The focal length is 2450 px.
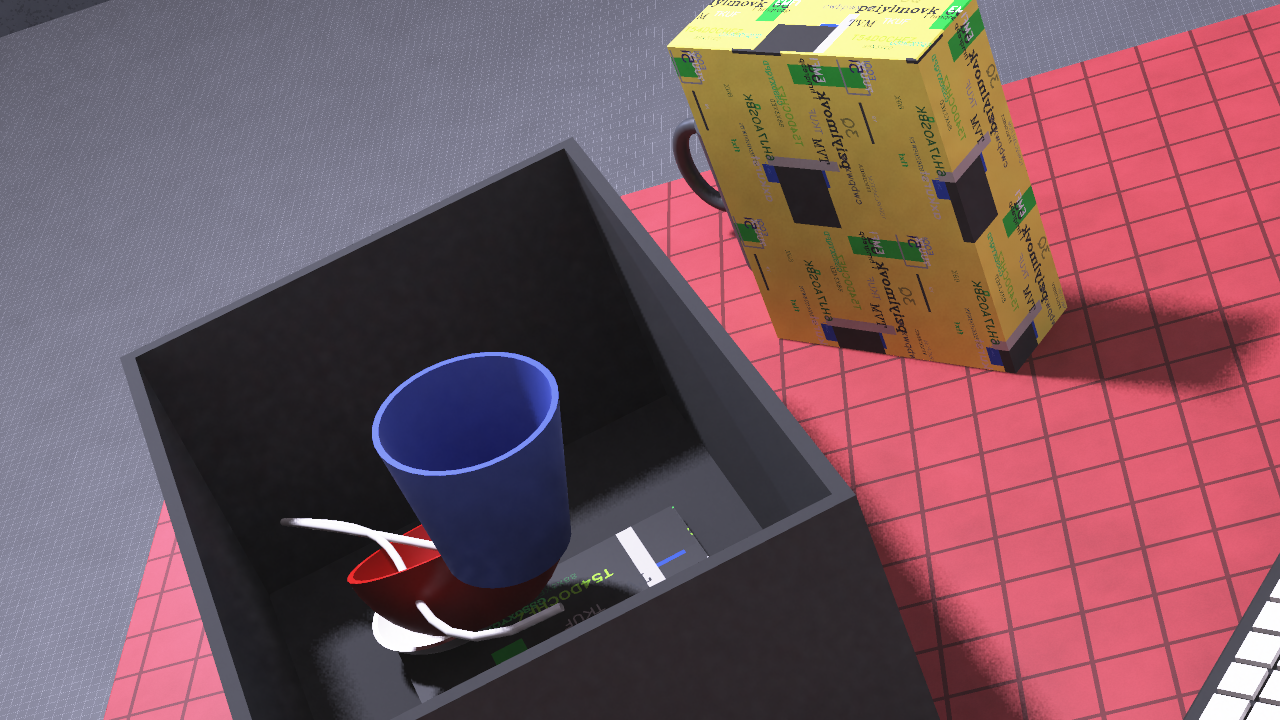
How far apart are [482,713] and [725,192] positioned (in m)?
0.445

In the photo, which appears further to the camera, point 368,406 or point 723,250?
point 723,250

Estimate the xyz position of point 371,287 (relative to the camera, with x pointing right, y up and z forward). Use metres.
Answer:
(-0.140, 0.038, 1.277)

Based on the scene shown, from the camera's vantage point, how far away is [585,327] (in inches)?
52.33

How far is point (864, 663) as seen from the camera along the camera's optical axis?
1.006 meters

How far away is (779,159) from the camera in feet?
4.194

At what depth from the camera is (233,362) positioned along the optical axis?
4.169 feet

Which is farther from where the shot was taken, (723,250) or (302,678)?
(723,250)

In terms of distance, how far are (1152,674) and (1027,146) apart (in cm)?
46.1

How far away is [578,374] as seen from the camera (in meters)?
1.341

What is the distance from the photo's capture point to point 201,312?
10.105 ft

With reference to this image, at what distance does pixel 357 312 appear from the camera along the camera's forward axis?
4.201ft

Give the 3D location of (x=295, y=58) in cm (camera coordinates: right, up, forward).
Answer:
(-50.7, 44.4, 360.6)

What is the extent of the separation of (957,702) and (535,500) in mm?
212

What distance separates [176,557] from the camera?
1.407m

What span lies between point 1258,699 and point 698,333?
29.5cm

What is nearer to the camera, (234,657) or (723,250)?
(234,657)

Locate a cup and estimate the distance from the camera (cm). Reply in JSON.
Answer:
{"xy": [494, 499], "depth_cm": 105.5}
